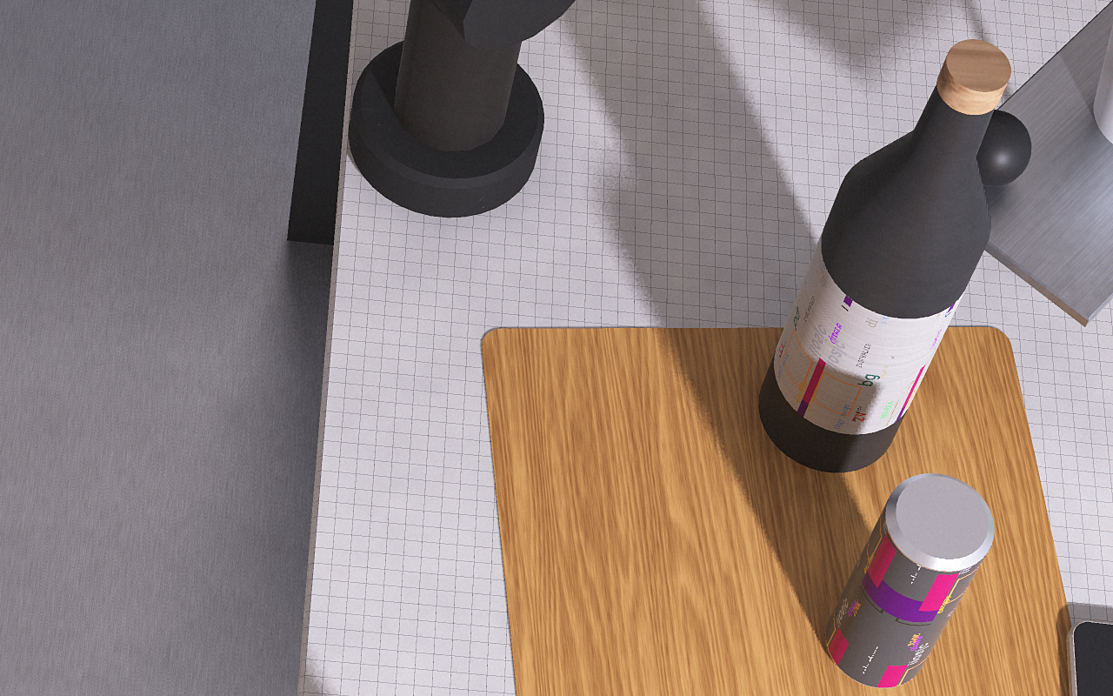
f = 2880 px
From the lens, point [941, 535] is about 1.36 meters away.
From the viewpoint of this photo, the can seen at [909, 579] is 1.37 meters away.
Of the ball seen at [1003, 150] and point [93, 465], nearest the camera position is the ball seen at [1003, 150].
